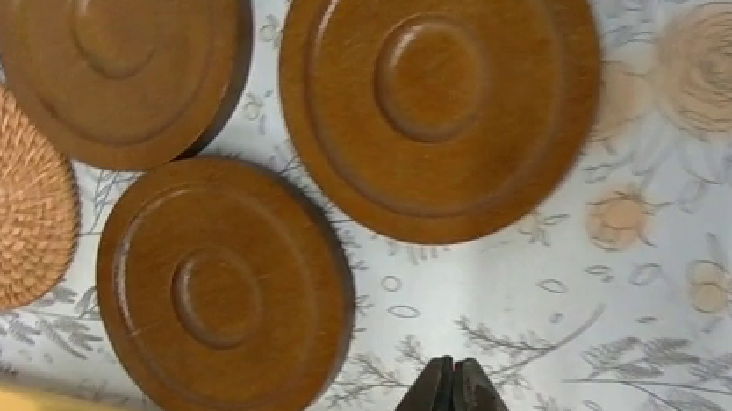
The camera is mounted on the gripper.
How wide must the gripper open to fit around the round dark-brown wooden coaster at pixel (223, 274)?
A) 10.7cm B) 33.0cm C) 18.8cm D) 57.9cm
A) 10.7cm

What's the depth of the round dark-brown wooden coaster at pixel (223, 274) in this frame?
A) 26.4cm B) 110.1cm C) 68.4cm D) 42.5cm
A) 26.4cm

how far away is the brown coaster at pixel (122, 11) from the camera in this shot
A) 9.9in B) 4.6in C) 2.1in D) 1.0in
A) 9.9in

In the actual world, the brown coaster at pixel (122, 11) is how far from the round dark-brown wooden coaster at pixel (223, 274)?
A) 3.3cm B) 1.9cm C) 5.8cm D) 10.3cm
D) 10.3cm

